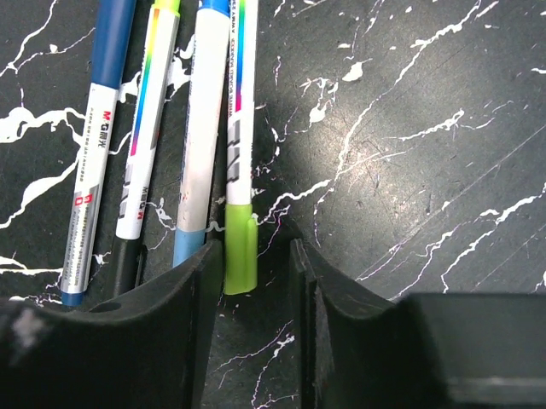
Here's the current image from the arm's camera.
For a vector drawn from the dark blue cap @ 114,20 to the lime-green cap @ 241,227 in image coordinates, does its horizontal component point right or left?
Right
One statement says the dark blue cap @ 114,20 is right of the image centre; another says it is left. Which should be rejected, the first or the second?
The first
